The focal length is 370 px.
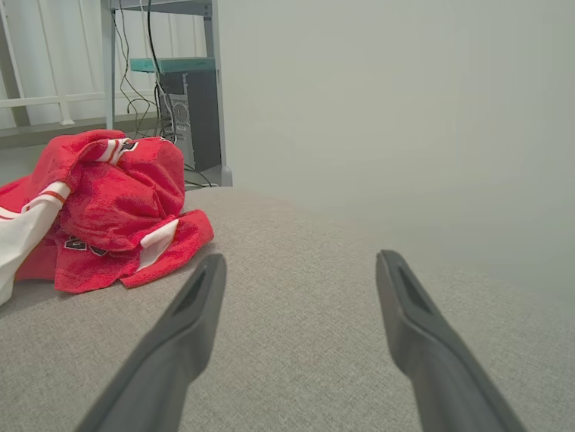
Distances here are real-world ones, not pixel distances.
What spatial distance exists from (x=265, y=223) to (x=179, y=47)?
268.5cm

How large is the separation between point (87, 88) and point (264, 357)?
2.686 m

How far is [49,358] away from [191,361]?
0.218 metres

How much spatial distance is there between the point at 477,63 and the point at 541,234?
27.2cm

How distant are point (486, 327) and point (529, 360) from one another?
0.037 meters

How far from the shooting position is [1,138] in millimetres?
2105

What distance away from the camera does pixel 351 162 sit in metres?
0.758

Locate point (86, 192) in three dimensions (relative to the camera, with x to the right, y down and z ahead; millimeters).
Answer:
(-164, -19, 306)

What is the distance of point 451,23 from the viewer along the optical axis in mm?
563

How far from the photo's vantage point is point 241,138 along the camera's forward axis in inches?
39.01

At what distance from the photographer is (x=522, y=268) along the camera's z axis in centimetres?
57.3

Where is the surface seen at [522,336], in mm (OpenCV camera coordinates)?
(168, 86, 258)

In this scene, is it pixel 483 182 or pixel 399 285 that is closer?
pixel 399 285

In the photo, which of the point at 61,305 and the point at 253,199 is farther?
the point at 253,199

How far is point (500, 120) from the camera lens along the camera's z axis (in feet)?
1.792

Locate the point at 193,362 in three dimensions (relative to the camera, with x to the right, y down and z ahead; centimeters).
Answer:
(-2.0, 3.1, 7.9)

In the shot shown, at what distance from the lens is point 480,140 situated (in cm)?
57.3

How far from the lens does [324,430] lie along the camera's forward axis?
0.613ft

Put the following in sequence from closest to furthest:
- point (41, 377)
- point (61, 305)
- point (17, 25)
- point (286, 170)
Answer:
point (41, 377) → point (61, 305) → point (286, 170) → point (17, 25)

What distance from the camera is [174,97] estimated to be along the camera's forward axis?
5.350ft

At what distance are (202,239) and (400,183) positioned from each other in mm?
460

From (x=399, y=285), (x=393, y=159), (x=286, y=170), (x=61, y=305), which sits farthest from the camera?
(x=286, y=170)

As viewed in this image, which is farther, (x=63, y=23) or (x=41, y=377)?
(x=63, y=23)
